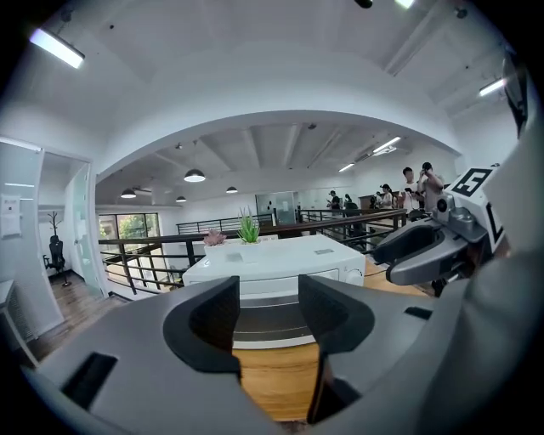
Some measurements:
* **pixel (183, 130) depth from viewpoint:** 43.2 inches
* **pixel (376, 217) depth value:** 44.8 inches
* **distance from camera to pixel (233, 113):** 42.1 inches
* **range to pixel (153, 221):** 191.1 inches
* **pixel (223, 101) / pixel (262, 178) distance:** 190.3 inches
